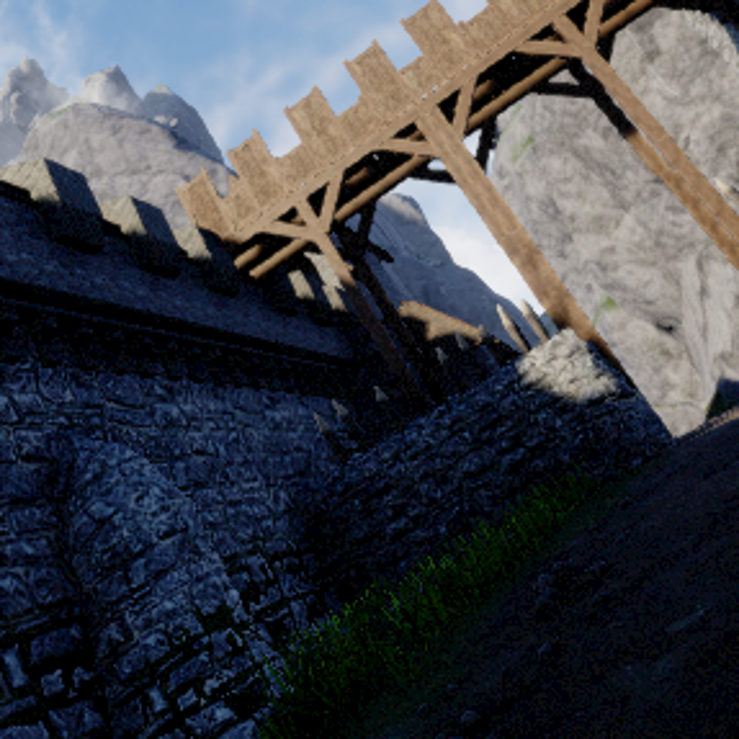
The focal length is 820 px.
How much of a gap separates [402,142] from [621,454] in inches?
353

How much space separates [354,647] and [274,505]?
646 cm

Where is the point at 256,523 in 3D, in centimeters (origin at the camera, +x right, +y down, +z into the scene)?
(-242, 301, 1784)

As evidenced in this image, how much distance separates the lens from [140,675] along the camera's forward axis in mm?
11600

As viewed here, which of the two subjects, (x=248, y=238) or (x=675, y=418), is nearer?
(x=248, y=238)

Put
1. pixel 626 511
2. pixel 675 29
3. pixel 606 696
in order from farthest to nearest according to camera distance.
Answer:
pixel 675 29
pixel 626 511
pixel 606 696

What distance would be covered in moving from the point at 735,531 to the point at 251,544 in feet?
34.6

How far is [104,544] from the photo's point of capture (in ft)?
40.2

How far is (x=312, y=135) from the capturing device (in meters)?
21.5

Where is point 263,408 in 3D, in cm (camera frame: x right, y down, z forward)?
(-275, 82, 2139)

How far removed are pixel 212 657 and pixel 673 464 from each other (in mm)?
7477

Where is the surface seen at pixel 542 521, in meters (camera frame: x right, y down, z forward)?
(2.66, 2.23, 14.15)

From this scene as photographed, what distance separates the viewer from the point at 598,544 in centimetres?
1158

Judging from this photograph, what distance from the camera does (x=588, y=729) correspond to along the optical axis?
20.7 feet

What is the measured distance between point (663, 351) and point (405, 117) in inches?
1831

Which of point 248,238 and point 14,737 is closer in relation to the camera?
point 14,737

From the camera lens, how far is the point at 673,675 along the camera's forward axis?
20.7 ft

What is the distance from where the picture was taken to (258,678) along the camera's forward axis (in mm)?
12071

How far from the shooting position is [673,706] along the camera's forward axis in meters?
5.87

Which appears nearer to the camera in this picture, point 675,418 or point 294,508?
point 294,508

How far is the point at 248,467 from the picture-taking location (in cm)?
1888

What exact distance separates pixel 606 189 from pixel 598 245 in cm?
484

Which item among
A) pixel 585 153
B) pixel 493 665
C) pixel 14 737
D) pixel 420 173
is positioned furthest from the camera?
pixel 585 153
